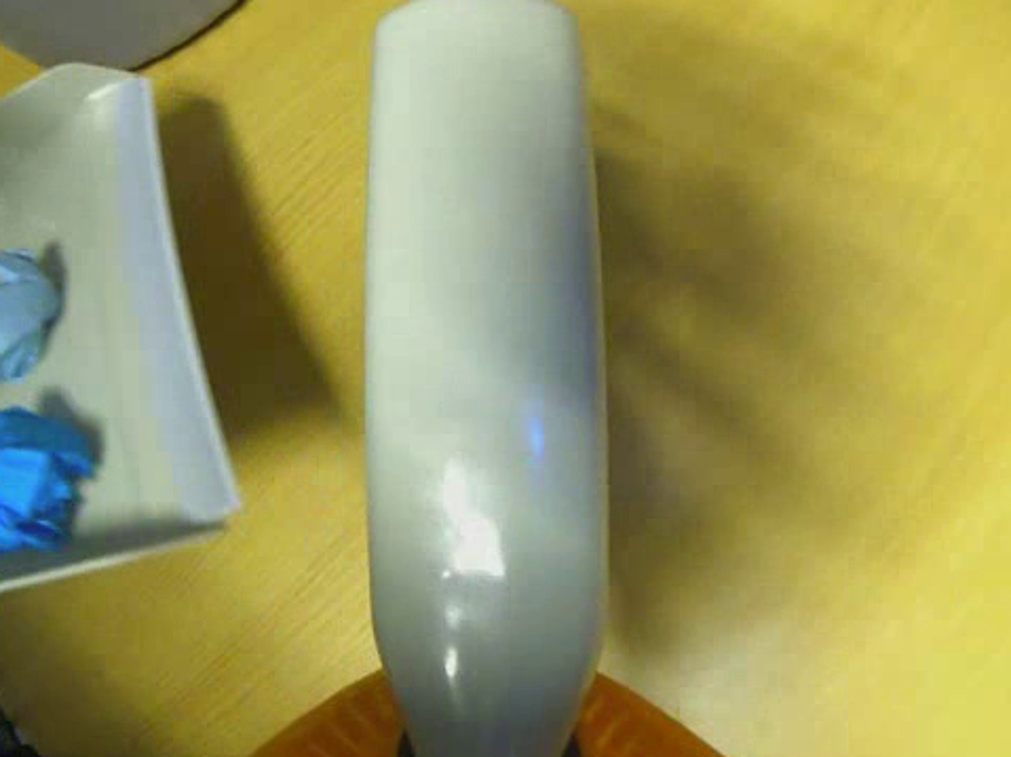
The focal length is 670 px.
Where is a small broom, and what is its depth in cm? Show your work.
Location: (478, 344)
Opposite edges: (369, 548), (607, 541)
Size in the image = √((607 - 369)² + (548 - 541)²) = 238 px
True size ≈ 3.6 cm
Distance from the camera = focal length × true size / size in the image = 670 × 3.6 / 238 = 10.1 cm
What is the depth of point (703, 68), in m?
0.166
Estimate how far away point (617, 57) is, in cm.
17.0
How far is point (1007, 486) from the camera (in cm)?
14.5
